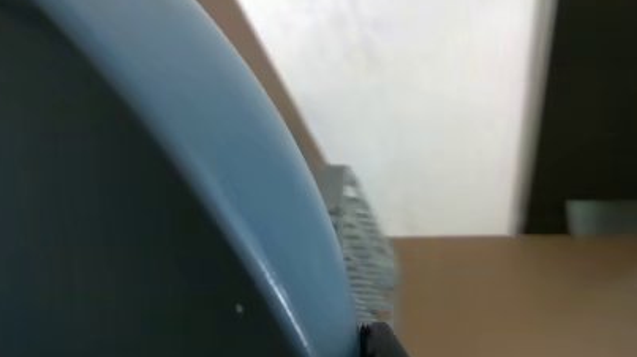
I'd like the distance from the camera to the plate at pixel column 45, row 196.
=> 0.136 m
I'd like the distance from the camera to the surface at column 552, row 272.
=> 1.143 m
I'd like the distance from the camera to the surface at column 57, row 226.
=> 0.138 m
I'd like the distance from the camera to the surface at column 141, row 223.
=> 0.129 m
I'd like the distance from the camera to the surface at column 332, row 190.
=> 0.721 m
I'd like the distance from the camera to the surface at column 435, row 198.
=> 1.071 m
